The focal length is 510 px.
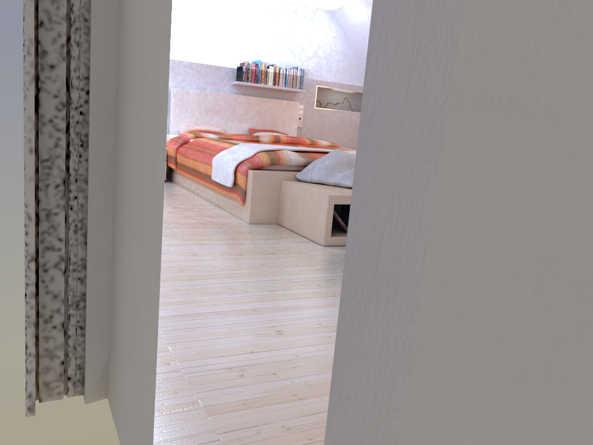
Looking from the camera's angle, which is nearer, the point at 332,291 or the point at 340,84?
the point at 332,291

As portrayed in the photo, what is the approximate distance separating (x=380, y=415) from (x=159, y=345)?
863 mm

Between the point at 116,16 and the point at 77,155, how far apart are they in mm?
304

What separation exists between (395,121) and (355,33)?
631cm

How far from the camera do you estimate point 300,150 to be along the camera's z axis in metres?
3.79

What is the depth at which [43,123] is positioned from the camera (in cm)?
107

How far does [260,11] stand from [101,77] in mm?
5688

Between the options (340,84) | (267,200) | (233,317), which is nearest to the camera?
(233,317)

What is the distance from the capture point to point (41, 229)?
111 cm

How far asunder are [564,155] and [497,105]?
182 mm

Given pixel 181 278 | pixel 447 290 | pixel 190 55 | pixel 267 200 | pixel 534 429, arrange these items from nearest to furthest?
pixel 447 290 < pixel 534 429 < pixel 181 278 < pixel 267 200 < pixel 190 55

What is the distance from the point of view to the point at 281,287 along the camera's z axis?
2.17m

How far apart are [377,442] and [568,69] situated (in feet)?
2.23

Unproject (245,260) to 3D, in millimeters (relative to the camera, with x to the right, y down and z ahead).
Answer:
(-254, 188, 2546)

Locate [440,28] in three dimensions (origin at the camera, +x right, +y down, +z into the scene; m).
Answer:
(0.20, -0.27, 0.73)

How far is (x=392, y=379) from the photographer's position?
2.71ft

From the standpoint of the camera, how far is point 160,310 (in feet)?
5.86

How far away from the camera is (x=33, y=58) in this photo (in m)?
0.99

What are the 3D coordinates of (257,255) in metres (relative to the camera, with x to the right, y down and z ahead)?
(-0.20, 0.17, 2.66)

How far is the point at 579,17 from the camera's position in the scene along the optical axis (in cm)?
79

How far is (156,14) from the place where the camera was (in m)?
0.74

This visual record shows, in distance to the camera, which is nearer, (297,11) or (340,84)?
(297,11)

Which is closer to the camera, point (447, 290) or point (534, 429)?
point (447, 290)
